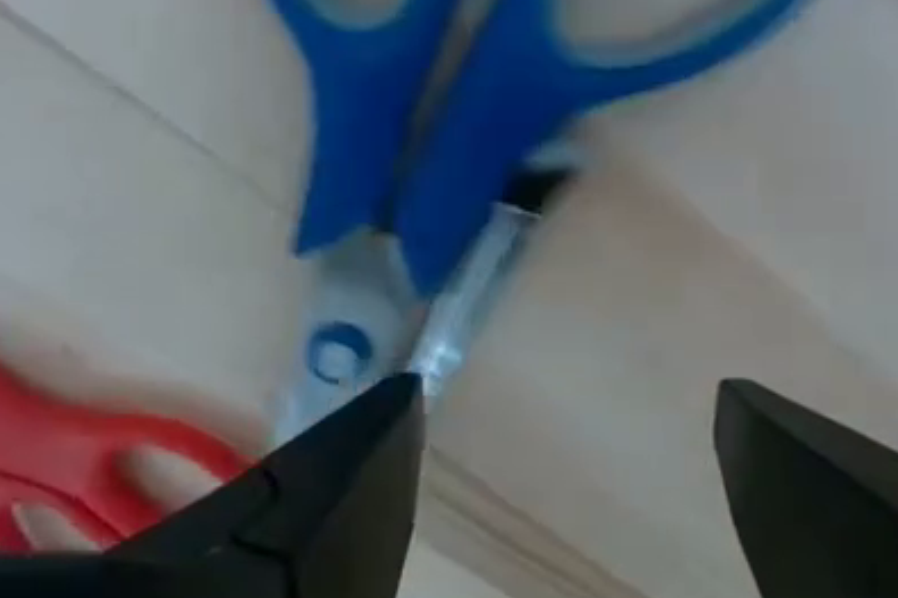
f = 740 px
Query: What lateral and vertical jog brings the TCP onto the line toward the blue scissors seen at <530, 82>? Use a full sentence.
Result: The end effector points straight at the blue scissors seen at <530, 82> after shifting 0.3 inches to the left and 1.8 inches up.
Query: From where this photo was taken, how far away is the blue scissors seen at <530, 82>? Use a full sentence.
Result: The blue scissors seen at <530, 82> are at a depth of 4.2 inches.
